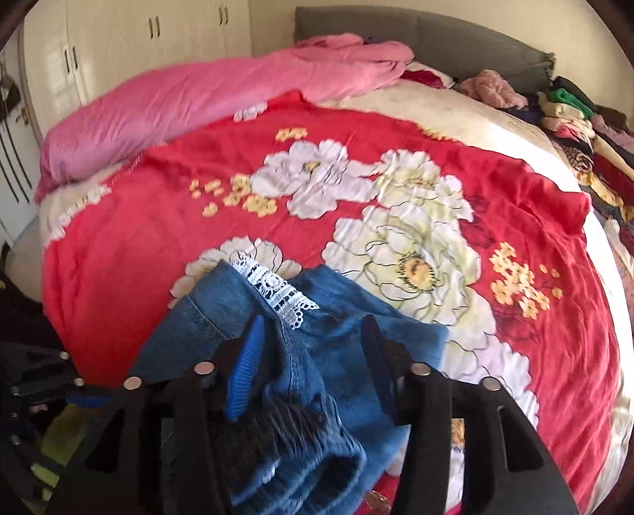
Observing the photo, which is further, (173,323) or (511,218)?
(511,218)

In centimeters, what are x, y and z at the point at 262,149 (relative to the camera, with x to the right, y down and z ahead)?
(-8.1, -16.3, 34.7)

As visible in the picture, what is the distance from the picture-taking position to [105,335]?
168 mm

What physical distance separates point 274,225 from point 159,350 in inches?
6.43

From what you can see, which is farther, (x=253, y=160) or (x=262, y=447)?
(x=253, y=160)

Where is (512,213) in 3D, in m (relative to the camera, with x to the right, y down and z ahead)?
(0.279, -0.063, 0.273)

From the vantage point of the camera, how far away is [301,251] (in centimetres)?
22.8

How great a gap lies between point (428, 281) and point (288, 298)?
0.414ft

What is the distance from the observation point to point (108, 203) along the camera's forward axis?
300 millimetres

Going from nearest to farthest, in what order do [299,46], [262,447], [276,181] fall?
[262,447] → [276,181] → [299,46]

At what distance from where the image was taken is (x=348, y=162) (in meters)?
0.323

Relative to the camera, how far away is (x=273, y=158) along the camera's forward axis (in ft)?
1.085

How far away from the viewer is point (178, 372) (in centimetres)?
12.4

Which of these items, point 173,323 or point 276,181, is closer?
point 173,323

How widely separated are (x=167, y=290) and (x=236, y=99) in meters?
0.515

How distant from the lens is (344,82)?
26.66 inches

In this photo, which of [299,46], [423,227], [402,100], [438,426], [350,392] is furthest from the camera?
[299,46]

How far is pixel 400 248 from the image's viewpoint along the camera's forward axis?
9.05 inches

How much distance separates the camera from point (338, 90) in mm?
665

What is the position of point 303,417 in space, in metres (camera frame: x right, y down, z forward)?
(-0.006, 0.075, 0.099)

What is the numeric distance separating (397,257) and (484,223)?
0.484ft

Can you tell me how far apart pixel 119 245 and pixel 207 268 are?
0.147 metres

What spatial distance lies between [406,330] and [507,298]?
14.0cm
